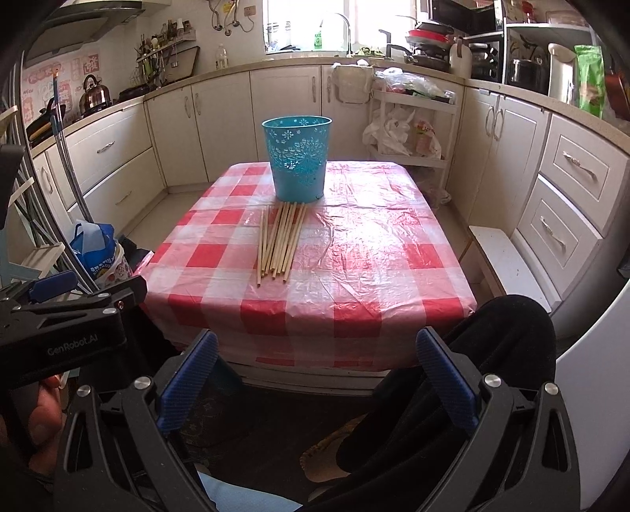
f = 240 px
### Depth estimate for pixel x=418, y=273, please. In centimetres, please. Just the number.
31.8

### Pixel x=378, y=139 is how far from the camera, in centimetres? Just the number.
92.5

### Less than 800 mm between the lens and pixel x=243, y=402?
yes

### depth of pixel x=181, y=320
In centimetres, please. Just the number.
30.1

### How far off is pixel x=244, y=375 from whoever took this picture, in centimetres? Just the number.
62.8

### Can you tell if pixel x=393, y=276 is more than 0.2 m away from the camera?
yes

